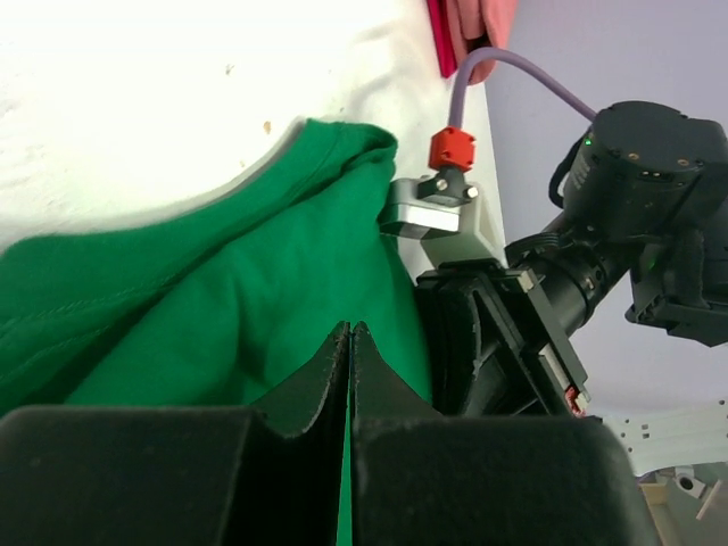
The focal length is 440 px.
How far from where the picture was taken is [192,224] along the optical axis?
0.139 m

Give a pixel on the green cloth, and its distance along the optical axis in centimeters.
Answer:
(229, 320), 14.1 centimeters

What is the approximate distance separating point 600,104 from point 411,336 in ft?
1.857

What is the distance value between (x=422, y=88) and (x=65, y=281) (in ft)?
1.081

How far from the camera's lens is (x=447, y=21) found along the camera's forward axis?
40.0 centimetres

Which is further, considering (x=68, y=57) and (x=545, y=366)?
(x=545, y=366)

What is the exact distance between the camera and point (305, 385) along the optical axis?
0.304 feet

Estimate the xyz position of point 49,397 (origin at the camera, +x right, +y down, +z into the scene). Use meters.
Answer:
(-0.075, 0.028, 0.101)

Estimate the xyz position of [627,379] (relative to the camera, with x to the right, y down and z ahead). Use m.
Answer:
(0.495, 0.199, 0.850)

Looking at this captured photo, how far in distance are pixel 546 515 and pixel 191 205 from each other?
0.140 m

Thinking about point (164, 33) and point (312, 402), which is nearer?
point (312, 402)

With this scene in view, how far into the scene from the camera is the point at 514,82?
647 millimetres

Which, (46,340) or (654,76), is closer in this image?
(46,340)

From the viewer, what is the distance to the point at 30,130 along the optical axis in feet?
0.332

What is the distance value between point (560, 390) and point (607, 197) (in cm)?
10.2

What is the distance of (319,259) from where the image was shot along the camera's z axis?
7.28 inches

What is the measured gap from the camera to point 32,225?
0.330 feet

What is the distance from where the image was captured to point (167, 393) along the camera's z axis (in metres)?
0.120

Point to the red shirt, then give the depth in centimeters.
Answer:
(472, 27), 39.1 centimeters
